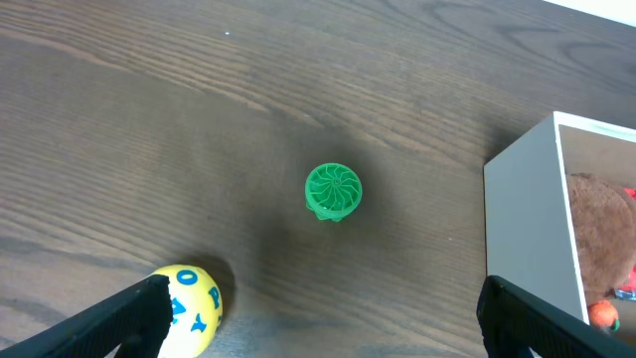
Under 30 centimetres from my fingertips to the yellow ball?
Yes.

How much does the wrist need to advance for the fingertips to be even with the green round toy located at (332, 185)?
Approx. 18.9 centimetres.

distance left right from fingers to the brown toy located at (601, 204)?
Right 22.2 centimetres.

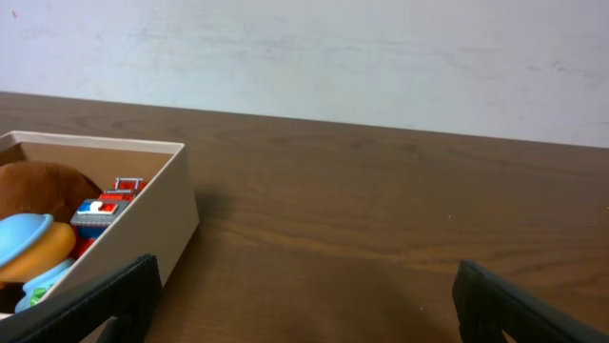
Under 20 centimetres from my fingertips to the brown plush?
No.

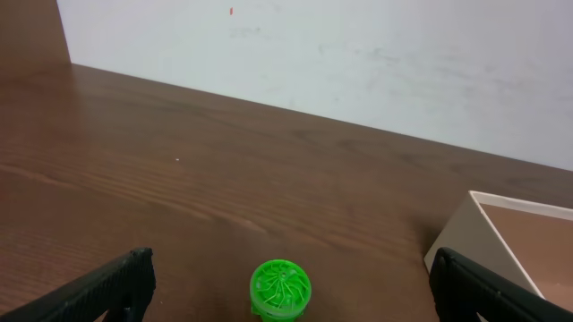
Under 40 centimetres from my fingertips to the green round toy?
Yes.

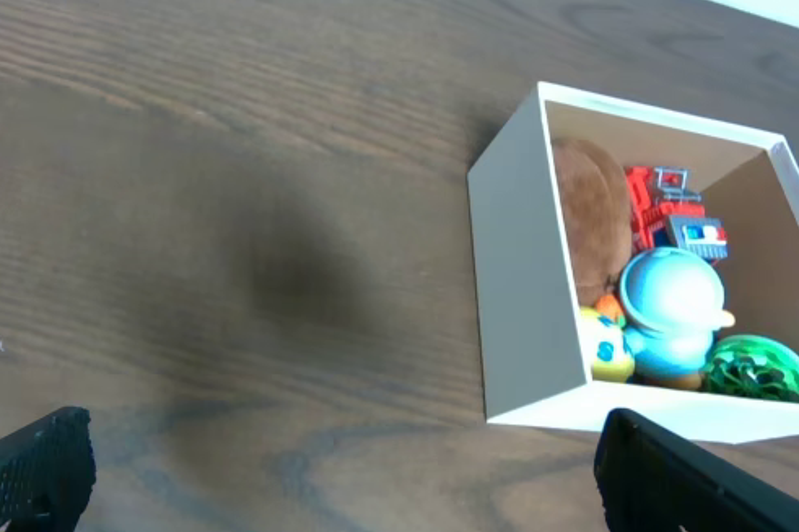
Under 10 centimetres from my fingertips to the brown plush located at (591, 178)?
No.

